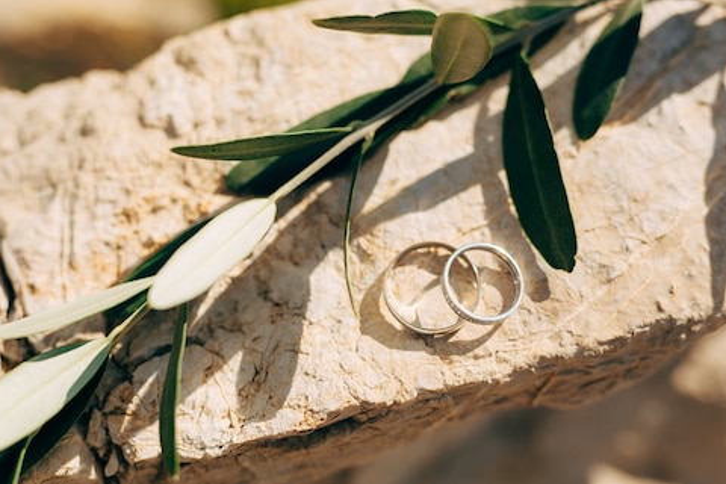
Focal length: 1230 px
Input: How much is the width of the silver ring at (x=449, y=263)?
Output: Approximately 2.0 cm.
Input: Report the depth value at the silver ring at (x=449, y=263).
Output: That's 26.2 cm.
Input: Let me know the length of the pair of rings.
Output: Looks like 3.0 cm.
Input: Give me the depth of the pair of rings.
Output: The camera is 25.8 cm from the pair of rings.
